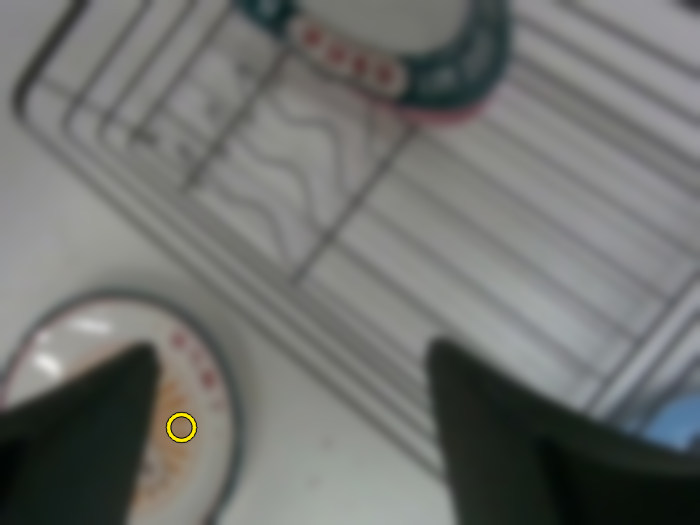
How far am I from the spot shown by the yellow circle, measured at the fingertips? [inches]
About 10.7 inches straight-line.
